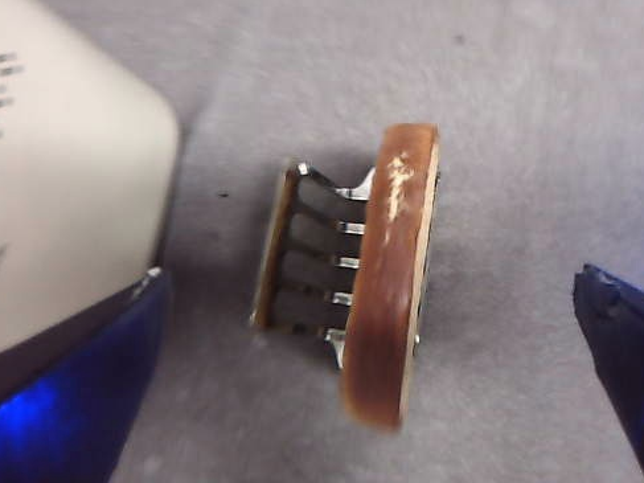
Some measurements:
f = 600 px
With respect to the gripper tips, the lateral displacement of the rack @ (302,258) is 4.1 centimeters left.
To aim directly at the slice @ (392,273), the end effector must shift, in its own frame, down.
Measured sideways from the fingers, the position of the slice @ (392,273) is 0.5 centimeters right.
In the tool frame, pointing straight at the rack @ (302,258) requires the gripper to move down.
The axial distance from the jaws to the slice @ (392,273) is 4.8 centimeters.
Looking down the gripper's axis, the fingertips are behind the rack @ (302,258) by 18.1 centimeters.
